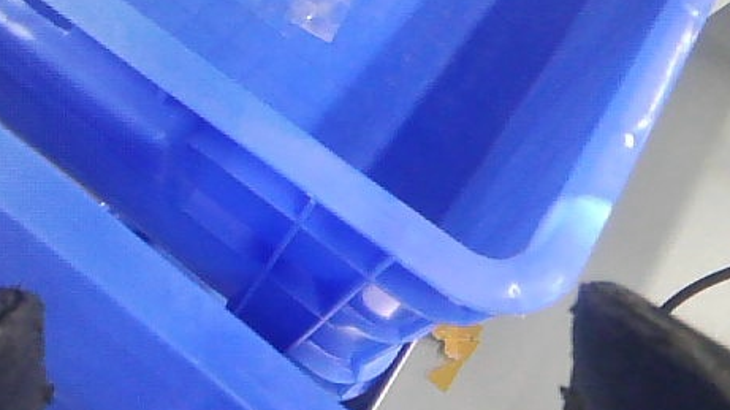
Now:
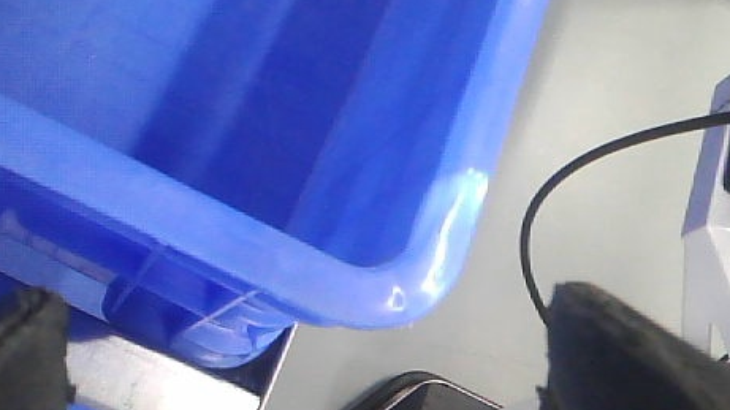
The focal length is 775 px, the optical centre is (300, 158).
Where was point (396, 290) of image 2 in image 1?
[514, 286]
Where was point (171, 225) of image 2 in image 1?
[320, 185]
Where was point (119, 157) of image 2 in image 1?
[285, 123]
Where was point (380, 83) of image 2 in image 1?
[508, 156]
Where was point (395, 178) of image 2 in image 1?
[518, 209]
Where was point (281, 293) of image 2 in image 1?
[407, 261]
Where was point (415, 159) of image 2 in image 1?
[541, 189]
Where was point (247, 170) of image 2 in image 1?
hidden
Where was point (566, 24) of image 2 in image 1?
[698, 192]
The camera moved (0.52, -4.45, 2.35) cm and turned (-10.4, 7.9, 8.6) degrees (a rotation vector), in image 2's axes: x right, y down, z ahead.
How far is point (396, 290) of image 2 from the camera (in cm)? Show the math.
Same point in image 1: (514, 286)
Lens distortion: small
With the camera's turn undone = (514, 286) rotated by (10.4, -7.9, -8.6) degrees = (407, 119)
Shift in y = 119 - 290 = -171 px
Pixels from centre = 119 - 158 = -39 px
Depth = (focal length * move down - pixels from centre * move ahead) / shift = (775 * (-4.45) - (-39) * 2.35) / (-171) = (-3448.75 - (-91.65)) / (-171) = -3357.1 / (-171) = 19.6 cm
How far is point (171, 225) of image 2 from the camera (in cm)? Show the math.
Same point in image 1: (320, 185)
Lens distortion: small
With the camera's turn undone = (320, 185) rotated by (10.4, -7.9, -8.6) degrees = (206, 48)
Shift in y = 48 - 225 = -177 px
Pixels from centre = 48 - 158 = -110 px
Depth = (focal length * move down - pixels from centre * move ahead) / shift = (775 * (-4.45) - (-110) * 2.35) / (-177) = (-3448.75 - (-258.5)) / (-177) = -3190.25 / (-177) = 18.0 cm
